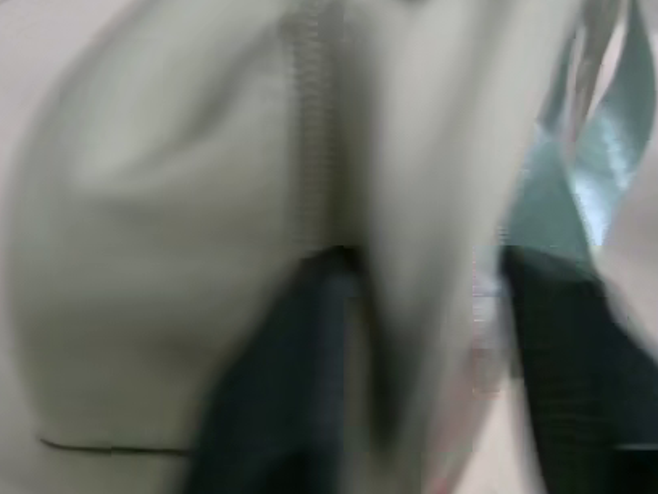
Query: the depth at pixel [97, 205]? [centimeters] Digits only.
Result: 11.0
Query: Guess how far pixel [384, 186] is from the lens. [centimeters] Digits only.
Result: 9.0
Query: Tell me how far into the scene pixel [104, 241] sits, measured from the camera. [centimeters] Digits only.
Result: 11.3
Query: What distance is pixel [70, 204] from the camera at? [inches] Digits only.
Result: 4.4
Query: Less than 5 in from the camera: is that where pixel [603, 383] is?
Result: Yes.
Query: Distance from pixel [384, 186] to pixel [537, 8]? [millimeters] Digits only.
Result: 44
